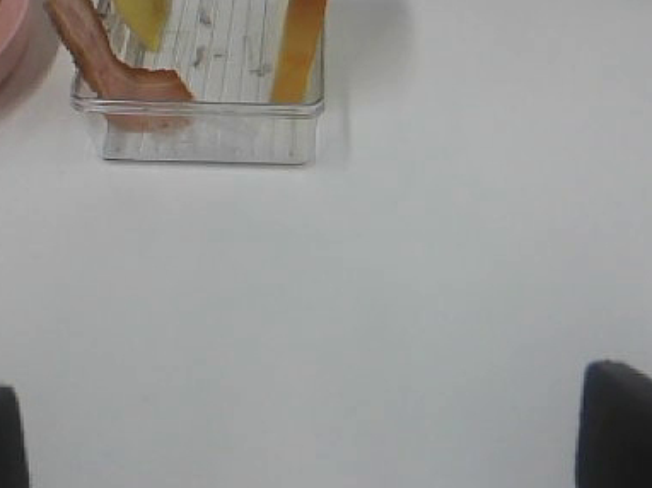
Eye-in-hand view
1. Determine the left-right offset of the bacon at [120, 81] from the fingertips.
83 mm to the left
